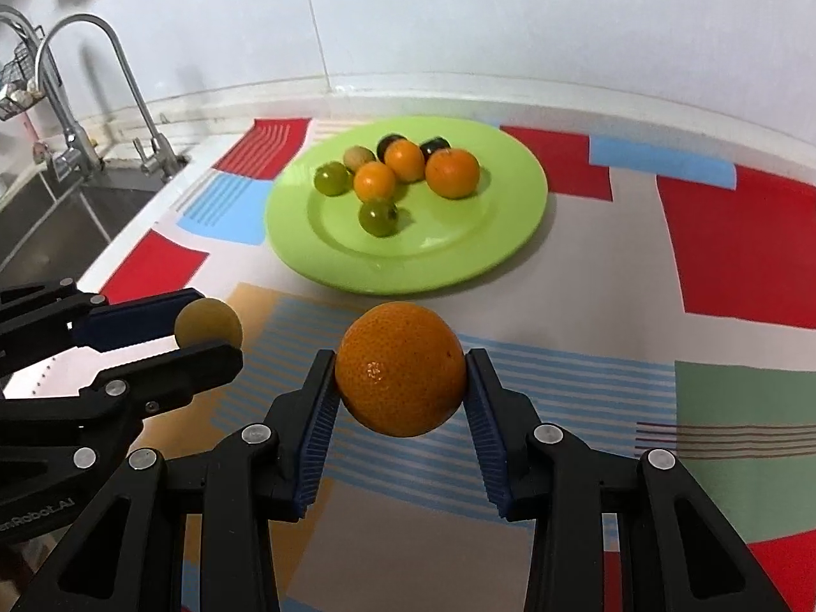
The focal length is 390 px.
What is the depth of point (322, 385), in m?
0.10
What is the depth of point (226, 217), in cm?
33.8
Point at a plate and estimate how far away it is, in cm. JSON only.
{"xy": [496, 242], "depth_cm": 24.8}
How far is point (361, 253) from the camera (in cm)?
27.2
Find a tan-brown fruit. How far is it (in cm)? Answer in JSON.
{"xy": [208, 321], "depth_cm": 12.9}
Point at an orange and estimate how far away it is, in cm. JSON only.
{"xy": [400, 367], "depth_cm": 9.9}
